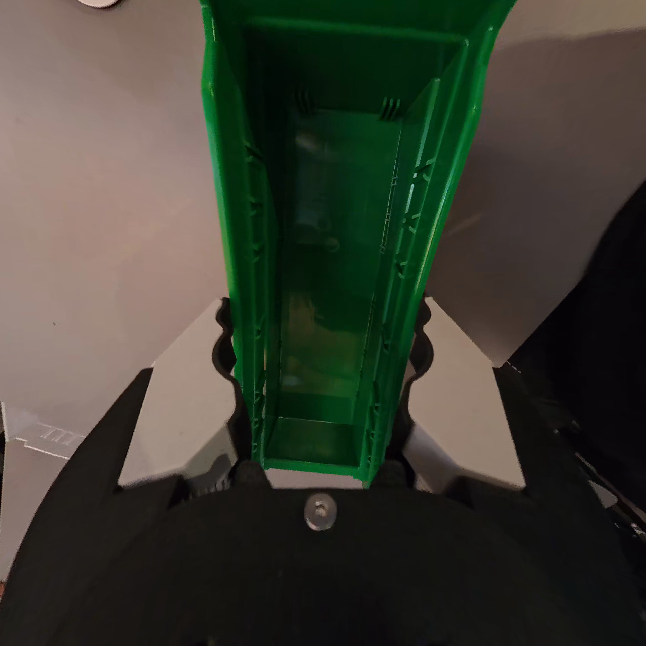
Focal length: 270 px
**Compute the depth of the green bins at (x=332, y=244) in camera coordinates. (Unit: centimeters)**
19.9 centimeters

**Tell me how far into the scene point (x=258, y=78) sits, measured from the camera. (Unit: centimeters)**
13.6 centimeters

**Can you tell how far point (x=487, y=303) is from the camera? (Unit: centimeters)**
28.1 centimeters

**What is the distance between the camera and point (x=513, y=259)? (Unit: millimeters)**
263 millimeters

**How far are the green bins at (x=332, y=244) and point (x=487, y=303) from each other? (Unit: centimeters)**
18.6 centimeters

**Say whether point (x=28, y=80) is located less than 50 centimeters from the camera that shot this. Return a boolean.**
true

